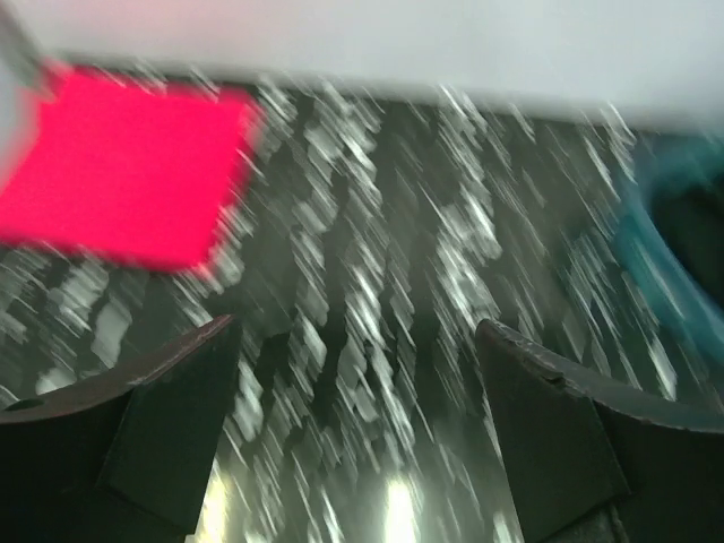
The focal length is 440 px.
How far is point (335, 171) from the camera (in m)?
0.527
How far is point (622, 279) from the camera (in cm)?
50.5
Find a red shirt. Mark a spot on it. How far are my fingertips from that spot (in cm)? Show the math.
Where the fingertips would meet: at (358, 333), depth ~ 14.9 cm
Red shirt: at (125, 175), depth ~ 49.8 cm
Ahead = object depth - fingertip depth = 49.8 - 14.9 = 34.9 cm
Right of the fingertips ~ -27.0 cm
Down from the fingertips ~ -13.3 cm
Total distance = sqrt(ahead**2 + right**2 + down**2) = sqrt(34.9**2 + (-27.0)**2 + (-13.3)**2) = 46.1 cm
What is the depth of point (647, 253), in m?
0.479
